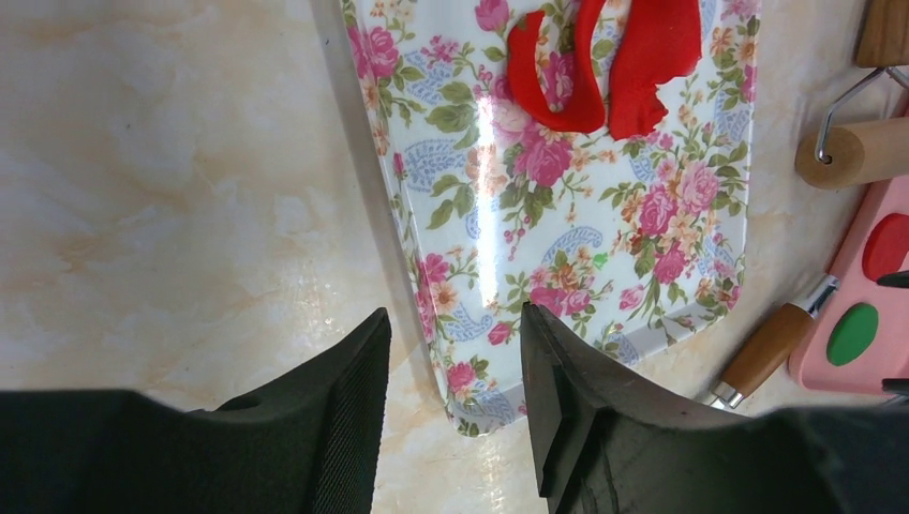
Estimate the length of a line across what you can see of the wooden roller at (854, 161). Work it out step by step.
Real size ≈ 3.7 cm
Opposite edges: (849, 124), (858, 184)
Size in the image = √((858 − 849)² + (184 − 124)²) = 61 px
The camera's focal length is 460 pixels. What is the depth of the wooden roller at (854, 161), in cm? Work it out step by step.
Distance = focal length × real size ÷ size in the image = 460 × 3.7 ÷ 61 = 27.9 cm
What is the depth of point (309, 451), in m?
0.064
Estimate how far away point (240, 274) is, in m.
0.189
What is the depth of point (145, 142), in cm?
16.3
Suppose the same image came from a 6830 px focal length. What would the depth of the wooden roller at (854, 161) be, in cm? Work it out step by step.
Distance = focal length × real size ÷ size in the image = 6830 × 3.7 ÷ 61 = 414.3 cm
